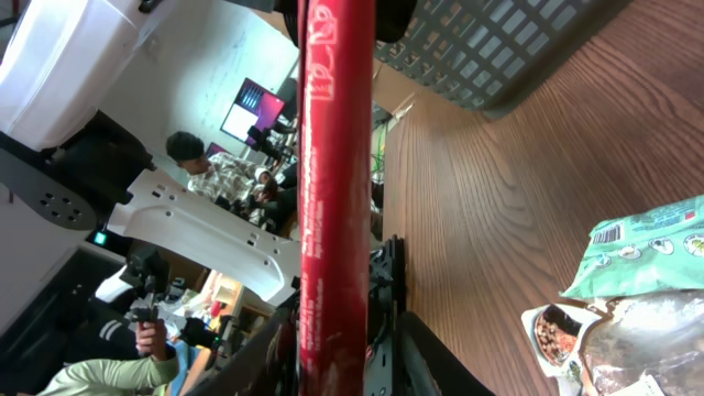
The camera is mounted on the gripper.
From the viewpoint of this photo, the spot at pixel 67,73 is 243 mm away.
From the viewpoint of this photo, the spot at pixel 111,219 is 323 mm away.
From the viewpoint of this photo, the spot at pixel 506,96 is 490 mm away.
